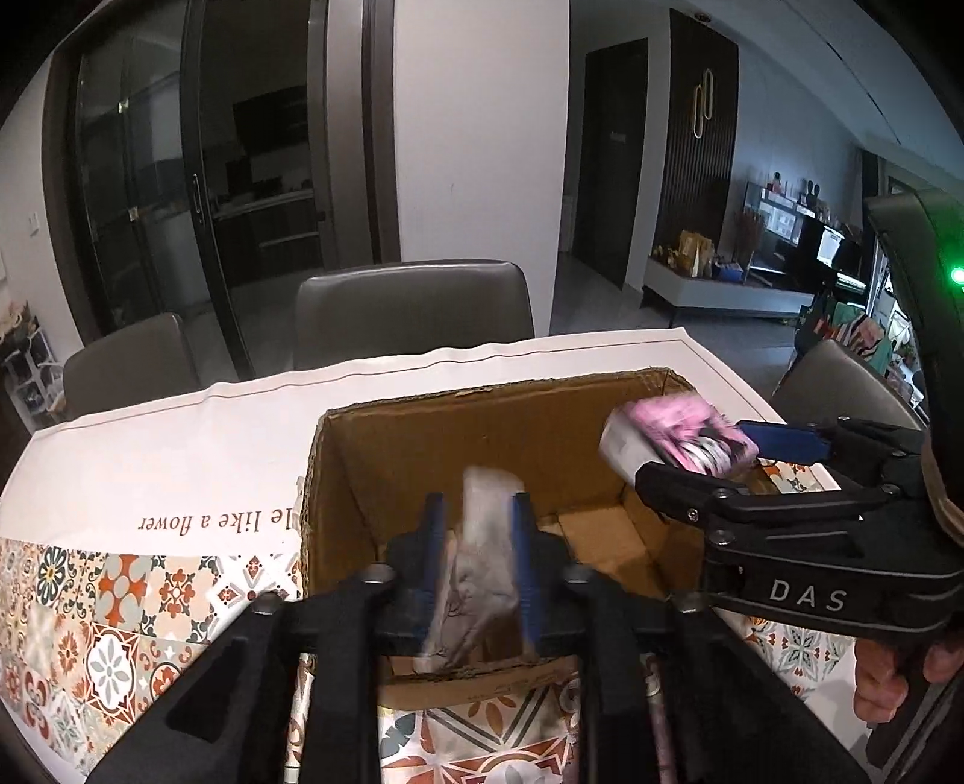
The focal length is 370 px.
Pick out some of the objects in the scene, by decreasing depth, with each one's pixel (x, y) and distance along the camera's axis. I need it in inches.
cardboard box: [696, 251], 73.1 in
gray leather chair: [412, 307], 20.9 in
cardboard box: [373, 467], 8.9 in

